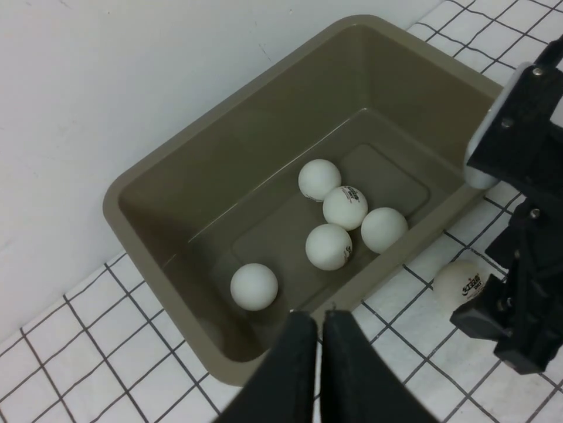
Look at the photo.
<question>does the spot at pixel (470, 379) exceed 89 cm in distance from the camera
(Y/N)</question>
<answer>N</answer>
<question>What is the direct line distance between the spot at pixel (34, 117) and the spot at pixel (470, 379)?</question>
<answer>About 37.6 cm, straight-line.</answer>
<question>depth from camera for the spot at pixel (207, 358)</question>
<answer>35.0 cm from the camera.</answer>
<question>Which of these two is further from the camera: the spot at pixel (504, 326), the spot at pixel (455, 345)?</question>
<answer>The spot at pixel (455, 345) sits farther back.</answer>
